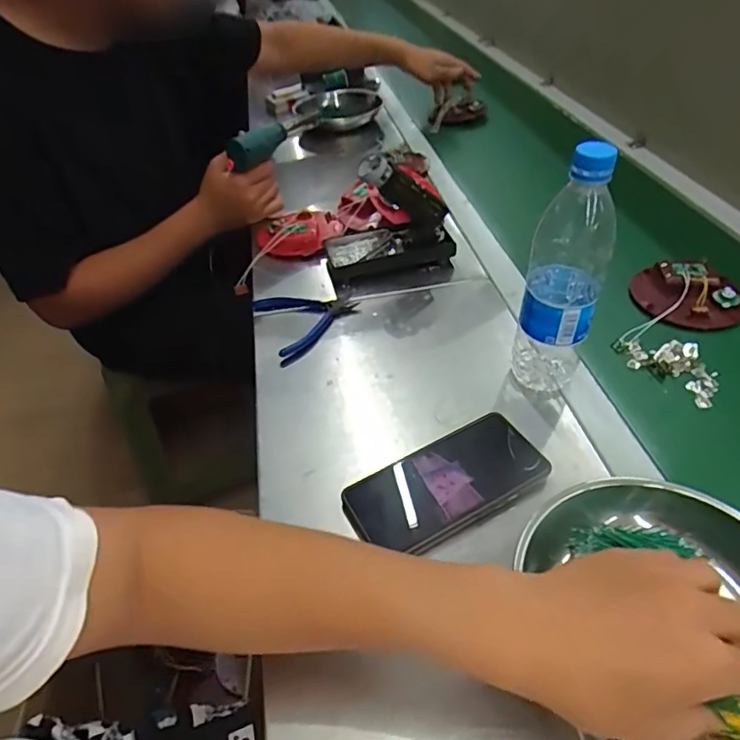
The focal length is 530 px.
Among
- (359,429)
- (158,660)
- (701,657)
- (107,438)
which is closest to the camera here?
(701,657)

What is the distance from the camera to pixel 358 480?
462mm

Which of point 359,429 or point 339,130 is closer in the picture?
point 359,429

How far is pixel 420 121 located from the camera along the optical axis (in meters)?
1.260

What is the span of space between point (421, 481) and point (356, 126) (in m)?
0.875

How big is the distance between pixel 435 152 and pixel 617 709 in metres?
1.087

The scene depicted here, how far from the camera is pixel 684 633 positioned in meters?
0.258

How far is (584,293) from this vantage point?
1.519 feet

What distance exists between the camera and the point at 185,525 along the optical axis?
0.331 meters

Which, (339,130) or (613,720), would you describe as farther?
(339,130)

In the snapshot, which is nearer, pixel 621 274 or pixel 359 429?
pixel 359 429

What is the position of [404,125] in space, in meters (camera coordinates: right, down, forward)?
(0.074, -0.527, 1.153)

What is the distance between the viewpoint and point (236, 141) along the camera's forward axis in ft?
2.503

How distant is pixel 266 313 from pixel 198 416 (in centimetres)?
52.6

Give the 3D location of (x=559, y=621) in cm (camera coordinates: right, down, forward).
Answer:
(9.6, 12.7, 27.0)

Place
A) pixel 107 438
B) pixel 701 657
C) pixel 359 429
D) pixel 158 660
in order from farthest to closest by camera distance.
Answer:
1. pixel 107 438
2. pixel 158 660
3. pixel 359 429
4. pixel 701 657

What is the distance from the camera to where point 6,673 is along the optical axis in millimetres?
235

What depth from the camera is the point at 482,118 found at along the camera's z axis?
110.4cm

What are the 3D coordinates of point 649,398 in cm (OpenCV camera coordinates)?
(28.2, 2.9, 53.9)

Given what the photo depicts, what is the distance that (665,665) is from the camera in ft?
0.833

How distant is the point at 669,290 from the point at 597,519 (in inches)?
13.56

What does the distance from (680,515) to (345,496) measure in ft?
0.844

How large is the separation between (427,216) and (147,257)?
419mm
